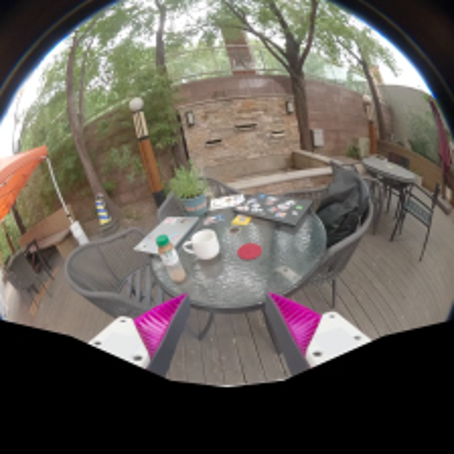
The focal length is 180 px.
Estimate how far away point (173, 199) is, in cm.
146.7
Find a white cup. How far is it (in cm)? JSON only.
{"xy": [205, 244], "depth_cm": 62.3}
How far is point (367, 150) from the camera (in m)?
3.928
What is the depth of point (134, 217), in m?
3.230
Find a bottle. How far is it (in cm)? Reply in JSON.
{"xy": [167, 250], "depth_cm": 52.1}
